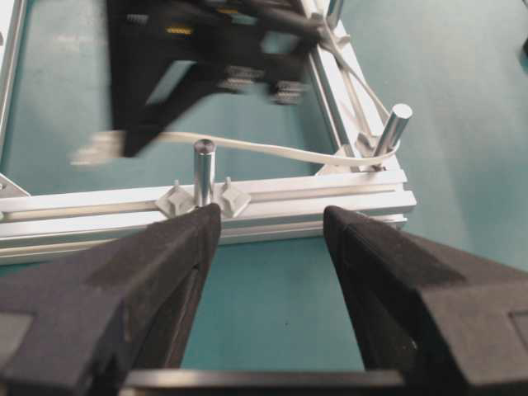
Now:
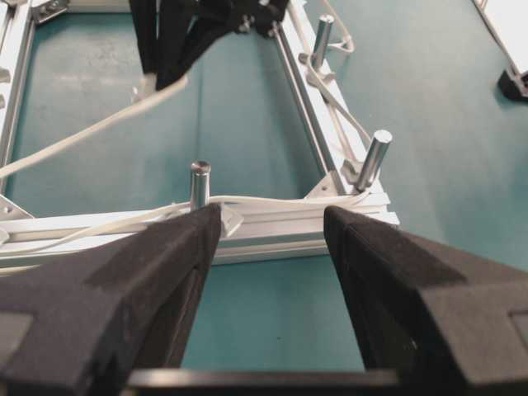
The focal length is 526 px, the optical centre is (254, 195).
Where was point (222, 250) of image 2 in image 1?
[228, 230]
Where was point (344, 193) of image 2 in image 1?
[358, 170]
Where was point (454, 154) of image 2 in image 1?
[474, 125]
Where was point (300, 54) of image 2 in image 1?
[313, 14]
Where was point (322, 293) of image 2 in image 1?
[332, 276]
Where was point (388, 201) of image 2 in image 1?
[404, 179]
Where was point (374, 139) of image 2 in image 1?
[392, 114]
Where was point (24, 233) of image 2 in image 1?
[19, 213]
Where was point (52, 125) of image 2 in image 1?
[48, 92]
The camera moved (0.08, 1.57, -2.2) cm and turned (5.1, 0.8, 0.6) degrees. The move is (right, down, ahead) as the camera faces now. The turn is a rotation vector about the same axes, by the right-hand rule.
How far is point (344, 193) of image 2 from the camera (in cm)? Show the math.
Same point in image 1: (358, 170)
Lens distortion: small
With the camera's turn undone = (358, 170) rotated by (-5.1, -0.8, -0.6) degrees = (350, 216)
Parallax in y = 216 - 193 = 23 px
Pixels from centre = 216 - 195 = 21 px
Depth = (focal length * move down - pixels from centre * move ahead) / parallax = (526 * 1.57 - 21 * (-2.2)) / 23 = (825.82 - (-46.2)) / 23 = 872.02 / 23 = 37.9 cm
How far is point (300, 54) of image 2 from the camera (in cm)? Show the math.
Same point in image 1: (313, 14)
Lens distortion: small
With the camera's turn undone = (313, 14) rotated by (-5.1, -0.8, -0.6) degrees = (303, 65)
Parallax in y = 65 - 54 = 11 px
Pixels from centre = 65 - 195 = -130 px
Depth = (focal length * move down - pixels from centre * move ahead) / parallax = (526 * 1.57 - (-130) * (-2.2)) / 11 = (825.82 - 286) / 11 = 539.82 / 11 = 49.1 cm
